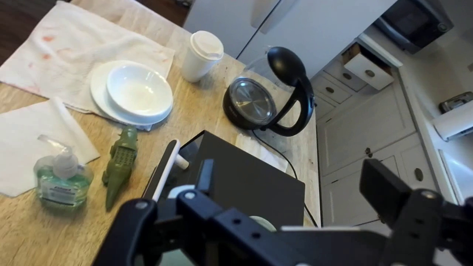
Operator: If the robot was trying to centre the napkin at column 74, row 41, did its aim overshoot to the left?
Robot: no
Operator: If the centre marker had to be moved to sit on the napkin at column 74, row 41, should the marker go left or right?
Robot: left
